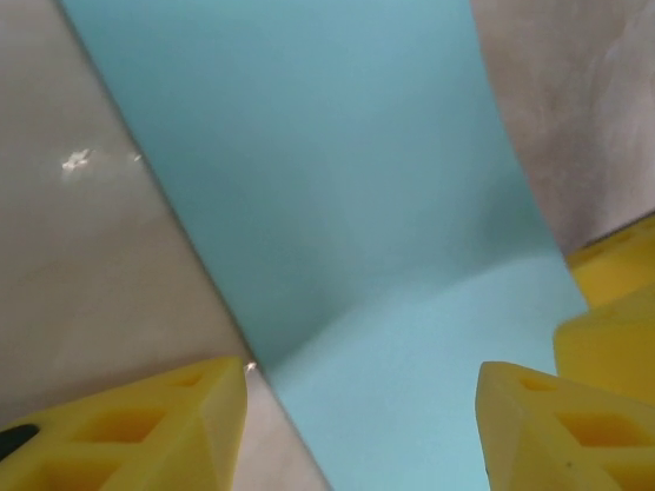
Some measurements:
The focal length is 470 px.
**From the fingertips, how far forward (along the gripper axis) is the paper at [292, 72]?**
1.3 inches

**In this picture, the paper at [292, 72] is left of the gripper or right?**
left

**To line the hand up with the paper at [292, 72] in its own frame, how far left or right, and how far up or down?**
left by 0.6 inches / up by 2.2 inches

